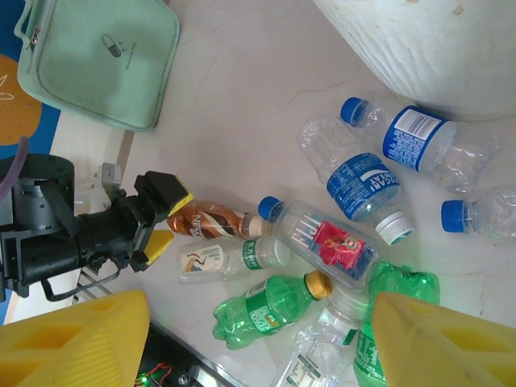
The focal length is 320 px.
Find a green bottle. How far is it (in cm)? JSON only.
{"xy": [271, 310], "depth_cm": 34.8}
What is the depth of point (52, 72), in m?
0.49
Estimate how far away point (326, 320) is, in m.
0.33
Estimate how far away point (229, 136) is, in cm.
51.8
